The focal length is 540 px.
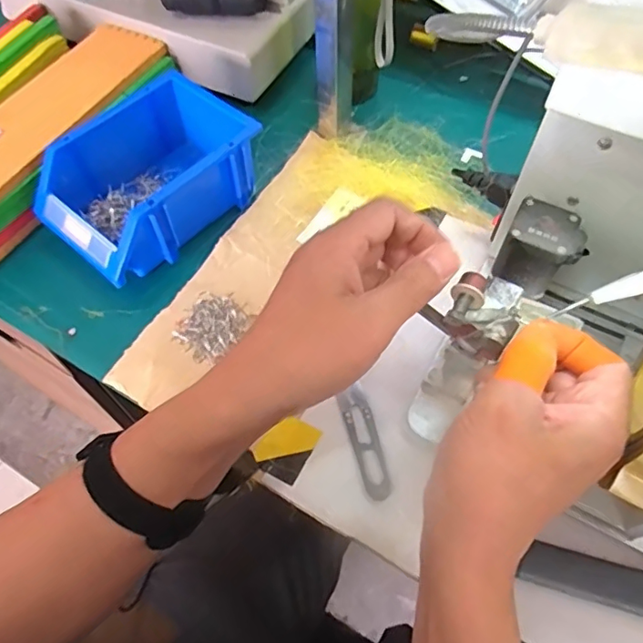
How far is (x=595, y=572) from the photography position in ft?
1.191

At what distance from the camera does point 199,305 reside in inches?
18.43

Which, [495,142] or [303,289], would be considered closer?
[303,289]

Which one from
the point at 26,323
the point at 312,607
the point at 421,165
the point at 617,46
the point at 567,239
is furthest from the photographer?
the point at 312,607

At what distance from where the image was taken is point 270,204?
1.744ft

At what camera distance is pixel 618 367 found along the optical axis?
27.4cm

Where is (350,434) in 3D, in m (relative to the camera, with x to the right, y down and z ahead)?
(0.022, 0.086, 0.409)

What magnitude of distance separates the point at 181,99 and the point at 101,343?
10.06 inches

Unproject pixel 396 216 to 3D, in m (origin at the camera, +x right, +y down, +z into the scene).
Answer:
(0.043, -0.060, 0.307)

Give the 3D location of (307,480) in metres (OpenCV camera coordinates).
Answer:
(-0.010, 0.116, 0.396)

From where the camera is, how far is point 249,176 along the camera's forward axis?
514 mm

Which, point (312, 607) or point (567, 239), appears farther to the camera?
point (312, 607)

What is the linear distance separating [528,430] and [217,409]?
14.5cm

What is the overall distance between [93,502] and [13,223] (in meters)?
0.330

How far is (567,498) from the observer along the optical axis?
0.246 metres

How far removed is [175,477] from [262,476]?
12.1 centimetres

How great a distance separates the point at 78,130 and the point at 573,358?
1.462 feet

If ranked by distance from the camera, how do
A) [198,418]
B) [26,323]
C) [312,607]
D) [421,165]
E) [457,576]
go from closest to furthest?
[457,576] → [198,418] → [26,323] → [421,165] → [312,607]

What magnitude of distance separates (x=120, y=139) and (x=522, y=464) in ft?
1.529

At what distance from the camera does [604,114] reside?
293 millimetres

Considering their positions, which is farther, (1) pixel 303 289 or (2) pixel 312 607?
(2) pixel 312 607

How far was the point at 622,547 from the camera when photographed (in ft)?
1.187

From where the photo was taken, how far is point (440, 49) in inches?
26.11
